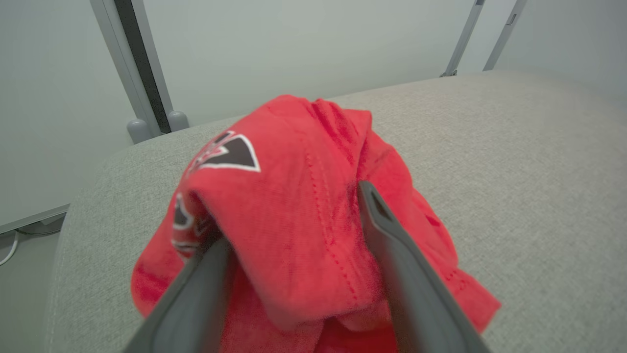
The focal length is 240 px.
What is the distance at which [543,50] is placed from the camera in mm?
740

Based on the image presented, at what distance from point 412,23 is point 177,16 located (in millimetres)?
664

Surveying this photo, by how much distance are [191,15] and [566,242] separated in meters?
0.61

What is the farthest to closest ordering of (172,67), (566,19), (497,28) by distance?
(497,28), (566,19), (172,67)

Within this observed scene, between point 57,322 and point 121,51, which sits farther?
point 121,51

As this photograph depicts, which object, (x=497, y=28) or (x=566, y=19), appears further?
(x=497, y=28)

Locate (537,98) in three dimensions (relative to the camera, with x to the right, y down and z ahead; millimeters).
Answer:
(391, -132, 393)

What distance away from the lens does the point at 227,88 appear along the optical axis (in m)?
0.56

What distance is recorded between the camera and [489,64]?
2.971ft

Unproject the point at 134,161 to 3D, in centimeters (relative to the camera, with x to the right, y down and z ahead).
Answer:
(-18.7, -1.4, 24.6)

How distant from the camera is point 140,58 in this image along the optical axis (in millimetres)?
441

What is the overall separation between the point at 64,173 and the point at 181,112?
269 millimetres

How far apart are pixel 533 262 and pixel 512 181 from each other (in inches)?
3.51

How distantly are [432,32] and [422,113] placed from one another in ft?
2.24

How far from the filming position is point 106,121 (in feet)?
1.52

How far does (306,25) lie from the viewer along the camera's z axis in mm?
562

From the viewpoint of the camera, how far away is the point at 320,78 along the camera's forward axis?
2.233 feet

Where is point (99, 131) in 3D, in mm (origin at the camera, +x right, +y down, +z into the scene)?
(-432, -88, 467)

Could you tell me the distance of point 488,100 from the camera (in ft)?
1.22

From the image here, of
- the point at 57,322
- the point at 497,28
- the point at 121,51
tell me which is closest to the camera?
the point at 57,322

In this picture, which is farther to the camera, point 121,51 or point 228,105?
point 228,105

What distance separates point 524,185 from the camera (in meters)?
0.22
